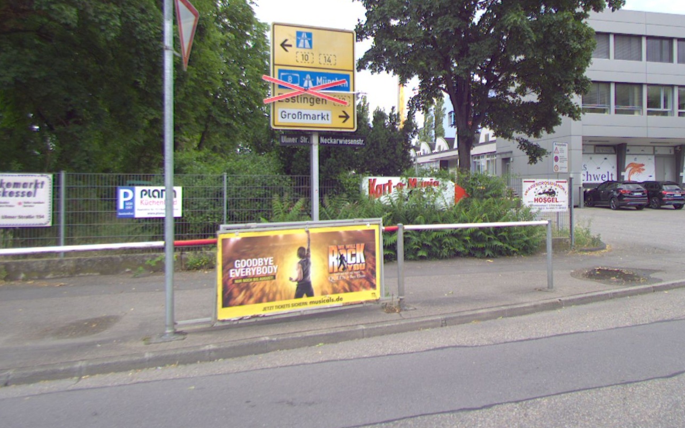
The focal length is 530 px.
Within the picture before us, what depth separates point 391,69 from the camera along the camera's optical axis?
13059 mm

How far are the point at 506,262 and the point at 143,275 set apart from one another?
6243mm

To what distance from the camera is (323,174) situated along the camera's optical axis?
9.92m

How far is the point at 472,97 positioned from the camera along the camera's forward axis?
42.9ft

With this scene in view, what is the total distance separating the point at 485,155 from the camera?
50546 mm

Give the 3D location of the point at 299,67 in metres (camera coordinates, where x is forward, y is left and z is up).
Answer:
(9.04, 0.73, 2.41)

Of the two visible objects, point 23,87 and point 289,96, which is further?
point 23,87

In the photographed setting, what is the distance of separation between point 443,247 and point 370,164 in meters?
2.11

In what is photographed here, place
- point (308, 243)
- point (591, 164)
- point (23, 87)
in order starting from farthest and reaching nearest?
point (591, 164)
point (23, 87)
point (308, 243)

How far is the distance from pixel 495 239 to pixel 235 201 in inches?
198

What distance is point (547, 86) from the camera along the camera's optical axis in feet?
40.7

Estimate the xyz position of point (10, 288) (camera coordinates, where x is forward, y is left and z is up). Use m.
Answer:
(8.12, 4.66, -0.99)

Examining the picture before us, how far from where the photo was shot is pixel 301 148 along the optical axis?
1035cm

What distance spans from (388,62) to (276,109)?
3.24m

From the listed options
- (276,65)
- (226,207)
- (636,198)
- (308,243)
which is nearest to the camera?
(308,243)

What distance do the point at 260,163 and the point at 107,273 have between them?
127 inches

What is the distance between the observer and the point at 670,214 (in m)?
24.5

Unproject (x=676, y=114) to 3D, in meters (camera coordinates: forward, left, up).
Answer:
(33.04, -22.22, 6.36)

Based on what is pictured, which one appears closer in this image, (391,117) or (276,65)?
(276,65)

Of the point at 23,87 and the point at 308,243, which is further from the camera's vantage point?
the point at 23,87

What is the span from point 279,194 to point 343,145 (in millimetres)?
1464

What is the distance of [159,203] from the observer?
9395 millimetres

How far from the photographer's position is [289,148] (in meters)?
10.2
